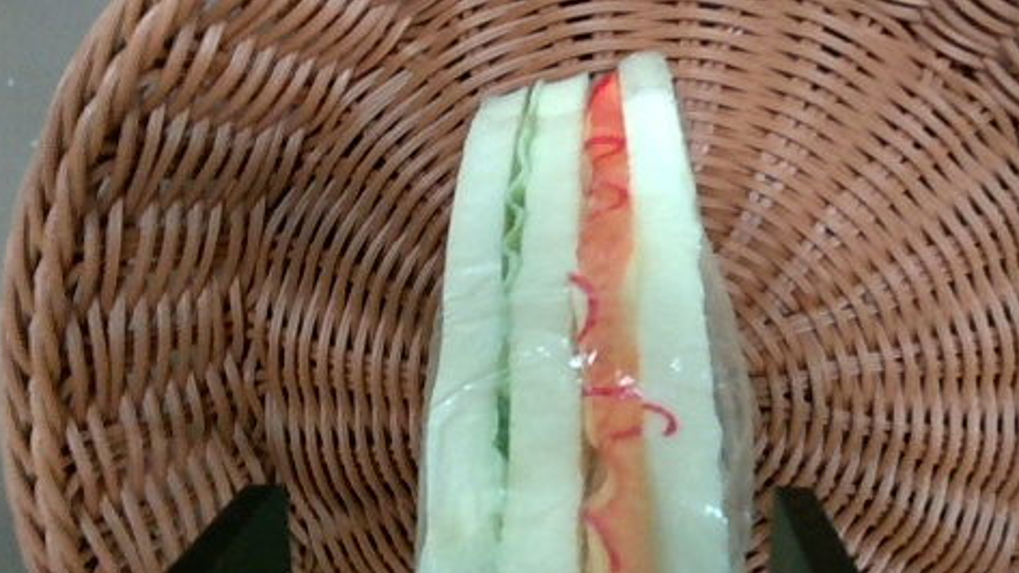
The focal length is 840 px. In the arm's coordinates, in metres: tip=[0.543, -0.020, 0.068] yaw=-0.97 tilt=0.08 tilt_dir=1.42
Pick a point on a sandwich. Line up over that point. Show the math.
Sandwich: pixel (582, 442)
Spot straight below the gripper: (536, 502)
Gap right in the image ~ 0.011 m
Gap up in the image ~ 0.021 m
Image right, in the arm's axes = (cos(yaw), sin(yaw)) = (cos(-0.97), sin(-0.97)) = (0.565, -0.825)
Image up, in the arm's axes = (-sin(yaw), cos(yaw)) = (0.825, 0.565)
Move = gap right * image right + gap up * image up = 0.011 * (0.565, -0.825) + 0.021 * (0.825, 0.565) = (0.024, 0.003) m
New position = tip + move = (0.543, -0.020) + (0.024, 0.003) = (0.567, -0.017) m
Length of the move = sqrt(0.024**2 + 0.003**2) = 0.024 m
Already lined up (within 0.02 m)? 0.024 >= 0.02, so no
